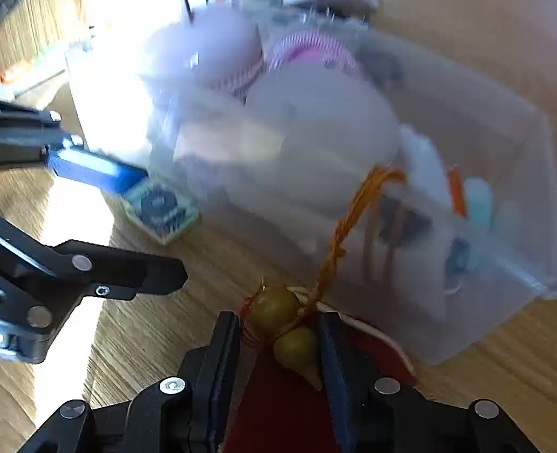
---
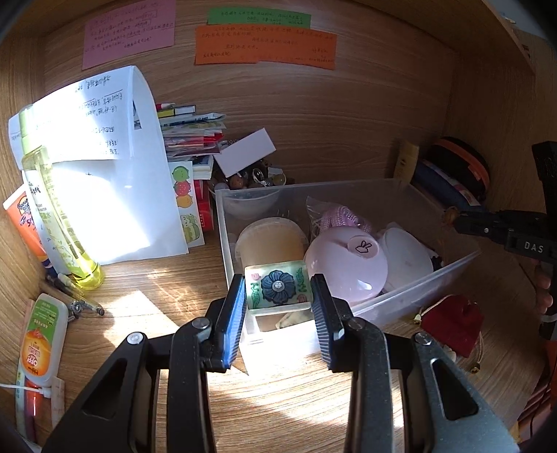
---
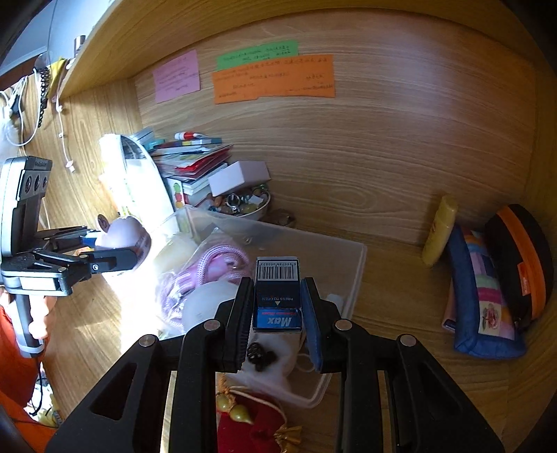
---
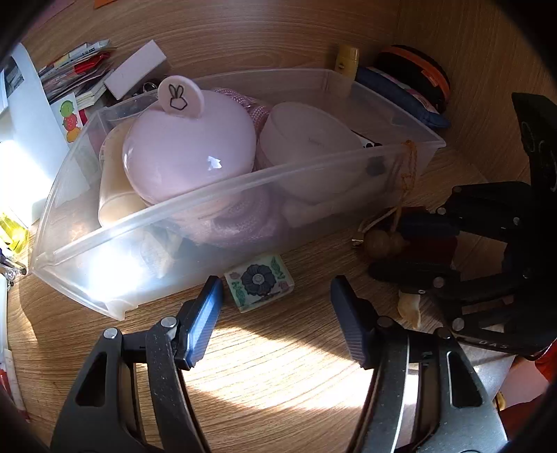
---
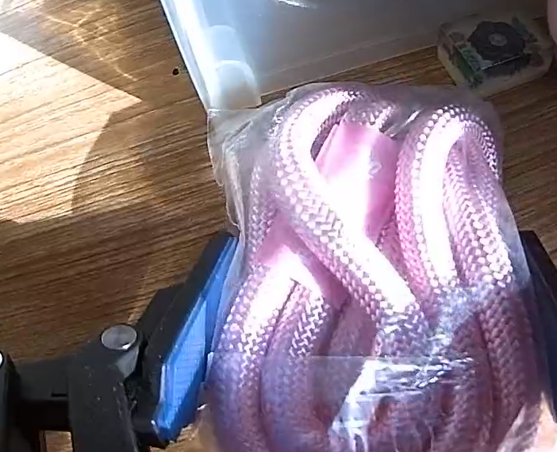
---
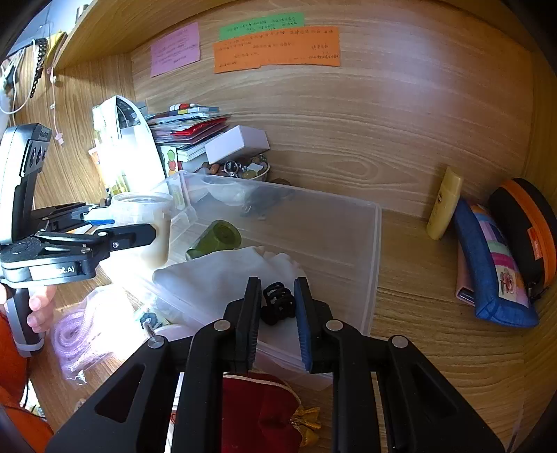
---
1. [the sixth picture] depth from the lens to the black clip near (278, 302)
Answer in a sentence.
The black clip near (278, 302) is at a depth of 4.5 inches.
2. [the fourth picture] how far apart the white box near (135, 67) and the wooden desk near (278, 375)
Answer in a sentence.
The straight-line distance between the white box near (135, 67) and the wooden desk near (278, 375) is 11.7 inches.
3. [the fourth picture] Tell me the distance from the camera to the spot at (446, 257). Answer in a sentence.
From where the picture was taken, the spot at (446, 257) is about 4.9 inches away.
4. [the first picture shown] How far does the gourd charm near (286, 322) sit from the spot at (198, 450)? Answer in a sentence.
The 3D distance between the spot at (198, 450) and the gourd charm near (286, 322) comes to 2.4 inches.
